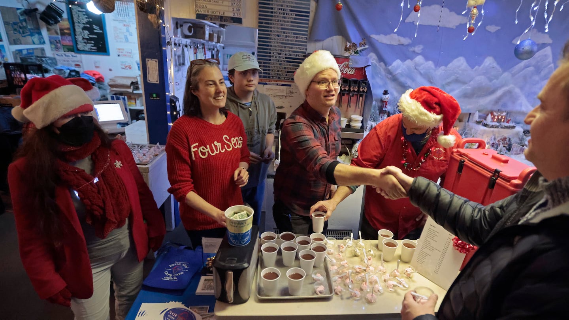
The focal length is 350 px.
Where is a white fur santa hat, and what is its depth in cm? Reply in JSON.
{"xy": [54, 99], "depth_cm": 124.2}
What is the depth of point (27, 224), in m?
1.268
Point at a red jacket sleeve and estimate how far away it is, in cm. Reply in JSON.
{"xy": [33, 238], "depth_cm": 128.0}
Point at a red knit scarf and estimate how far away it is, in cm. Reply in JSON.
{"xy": [98, 192], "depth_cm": 136.6}
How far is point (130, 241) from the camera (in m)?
1.529
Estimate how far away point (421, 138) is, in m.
1.547
